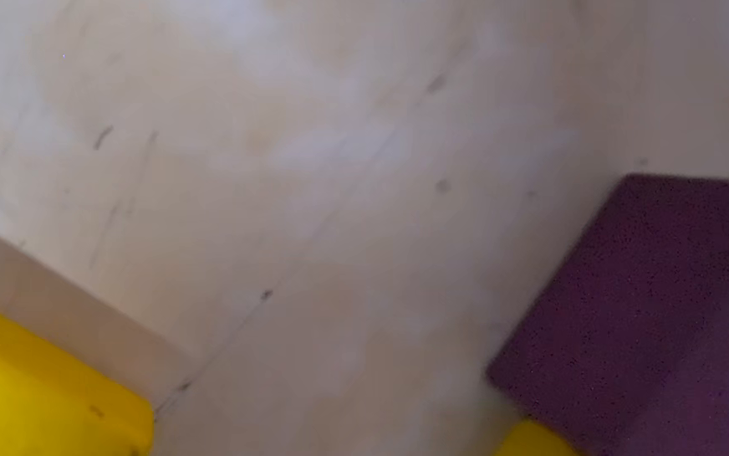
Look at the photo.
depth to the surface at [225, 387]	3.8 inches.
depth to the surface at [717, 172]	5.1 inches.
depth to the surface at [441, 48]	4.2 inches.
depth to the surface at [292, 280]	3.9 inches.
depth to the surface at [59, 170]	3.2 inches.
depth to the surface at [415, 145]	4.2 inches.
